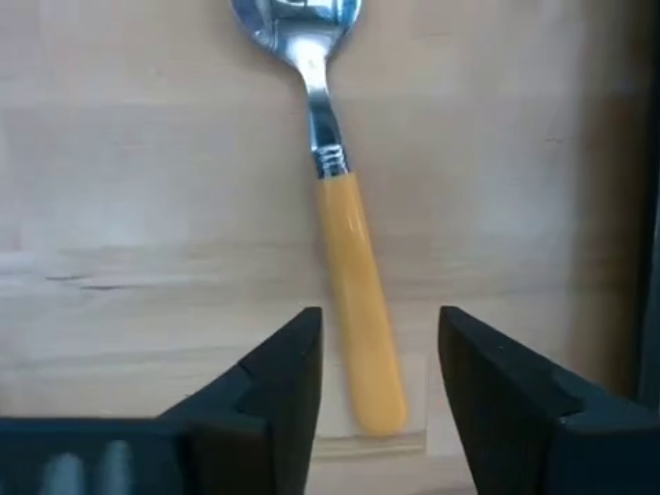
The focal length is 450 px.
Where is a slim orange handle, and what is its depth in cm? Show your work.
Pixel: (362, 311)
Opposite edges: (337, 177), (385, 435)
Size in the image = √((385 - 337)² + (435 - 177)²) = 262 px
Physical size ≈ 9.7 cm
Distance from the camera = focal length × physical size / size in the image = 450 × 9.7 / 262 = 16.7 cm
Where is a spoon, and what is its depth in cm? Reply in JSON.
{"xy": [297, 28], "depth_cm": 13.8}
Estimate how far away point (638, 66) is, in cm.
14.8
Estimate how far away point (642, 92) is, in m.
0.150
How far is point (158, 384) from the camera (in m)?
0.165
